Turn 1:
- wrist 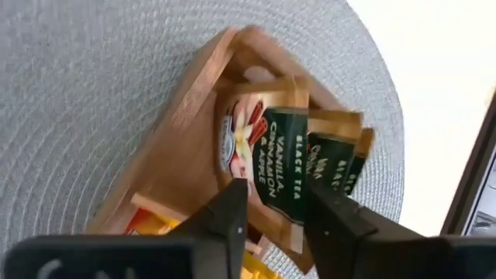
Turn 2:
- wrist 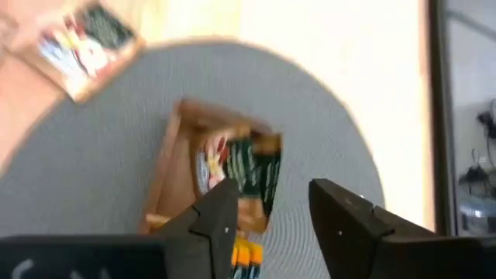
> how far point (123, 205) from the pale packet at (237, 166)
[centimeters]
10.3
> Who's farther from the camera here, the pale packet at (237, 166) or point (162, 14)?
point (162, 14)
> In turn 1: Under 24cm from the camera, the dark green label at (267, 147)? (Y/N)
Y.
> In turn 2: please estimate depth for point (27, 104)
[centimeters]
18.9
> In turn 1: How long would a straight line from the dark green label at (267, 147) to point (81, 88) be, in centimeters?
10.2
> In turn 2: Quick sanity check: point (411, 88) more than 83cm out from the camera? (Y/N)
N.
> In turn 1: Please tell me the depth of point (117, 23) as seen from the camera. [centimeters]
13.1
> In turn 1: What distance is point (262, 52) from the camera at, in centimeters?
10.5
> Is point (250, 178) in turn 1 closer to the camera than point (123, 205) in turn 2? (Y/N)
Y.
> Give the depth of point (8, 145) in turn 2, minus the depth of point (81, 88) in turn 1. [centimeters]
5.4
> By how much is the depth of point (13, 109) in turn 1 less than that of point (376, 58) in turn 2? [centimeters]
21.9
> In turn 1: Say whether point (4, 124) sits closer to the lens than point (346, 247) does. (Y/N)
N.
